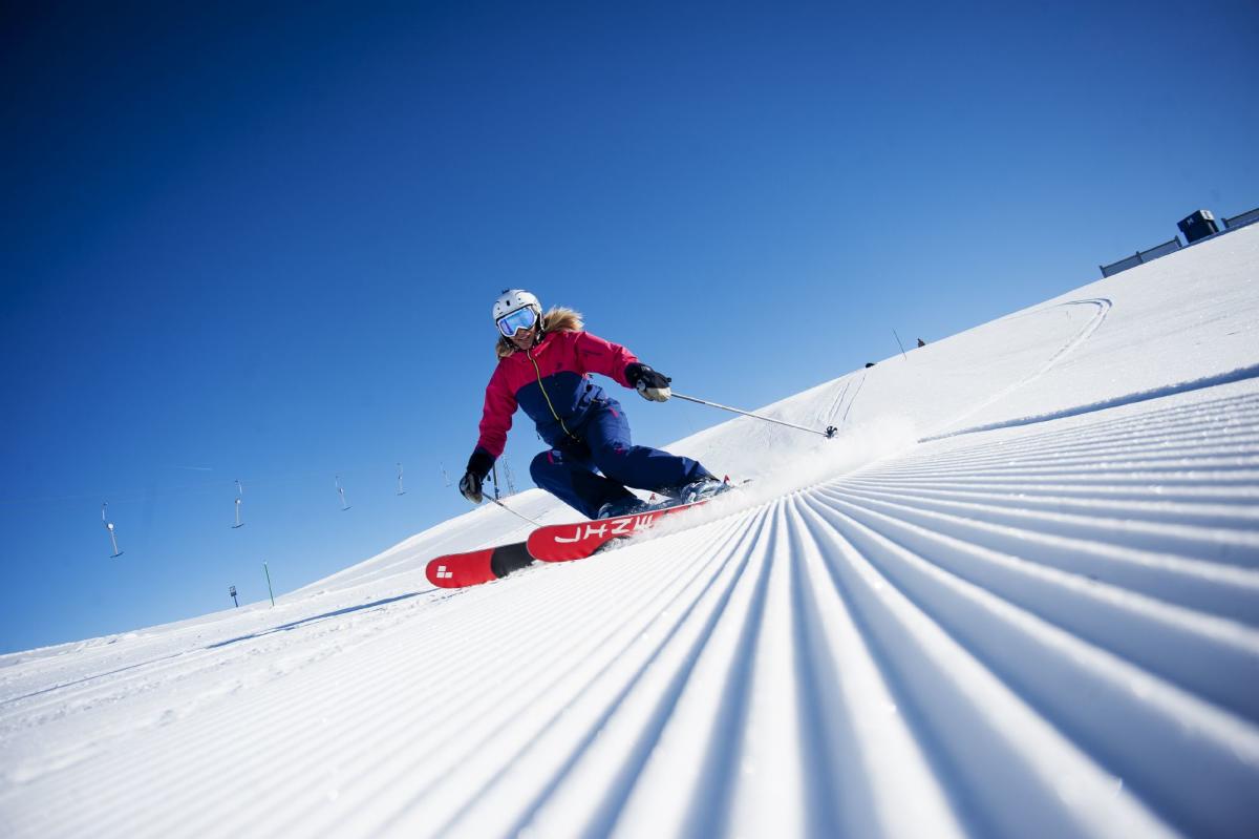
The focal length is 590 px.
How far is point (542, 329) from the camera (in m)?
2.798
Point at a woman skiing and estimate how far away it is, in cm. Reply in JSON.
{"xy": [575, 415], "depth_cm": 271.7}
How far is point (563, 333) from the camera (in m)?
2.783
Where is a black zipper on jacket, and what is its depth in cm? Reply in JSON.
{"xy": [546, 396], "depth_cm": 273.4}
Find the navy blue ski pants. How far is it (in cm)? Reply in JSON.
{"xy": [610, 461], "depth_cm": 258.0}
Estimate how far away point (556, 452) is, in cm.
284.0
